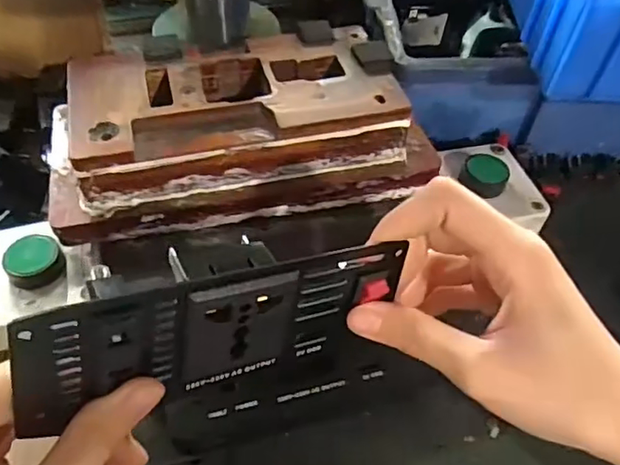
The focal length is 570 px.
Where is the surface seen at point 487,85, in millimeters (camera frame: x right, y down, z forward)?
(121, -101, 390)

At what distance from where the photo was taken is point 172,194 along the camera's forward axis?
0.305 m

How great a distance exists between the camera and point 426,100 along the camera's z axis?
0.397 metres

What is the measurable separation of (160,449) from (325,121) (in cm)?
19.5

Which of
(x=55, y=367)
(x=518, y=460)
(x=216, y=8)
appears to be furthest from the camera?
(x=216, y=8)

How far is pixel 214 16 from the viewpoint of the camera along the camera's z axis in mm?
432

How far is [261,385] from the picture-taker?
309 mm

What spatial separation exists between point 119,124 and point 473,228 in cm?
18.6

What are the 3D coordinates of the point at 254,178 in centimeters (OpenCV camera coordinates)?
(-3.1, -3.0, 31.3)

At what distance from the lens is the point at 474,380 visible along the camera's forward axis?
0.683ft

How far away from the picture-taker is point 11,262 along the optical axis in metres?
0.304

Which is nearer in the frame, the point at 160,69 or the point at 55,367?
the point at 55,367

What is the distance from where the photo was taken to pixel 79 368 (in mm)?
181

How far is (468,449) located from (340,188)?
160 millimetres

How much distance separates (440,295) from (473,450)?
0.106 metres

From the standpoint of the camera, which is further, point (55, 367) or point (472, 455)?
point (472, 455)

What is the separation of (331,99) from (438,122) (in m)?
0.133

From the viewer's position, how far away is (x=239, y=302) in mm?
195

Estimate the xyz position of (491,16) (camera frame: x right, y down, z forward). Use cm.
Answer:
(15.2, -18.1, 47.8)

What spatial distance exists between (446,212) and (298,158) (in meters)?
0.120

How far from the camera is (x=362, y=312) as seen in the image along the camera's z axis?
0.748 ft

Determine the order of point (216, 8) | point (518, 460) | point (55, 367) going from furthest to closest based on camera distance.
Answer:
1. point (216, 8)
2. point (518, 460)
3. point (55, 367)
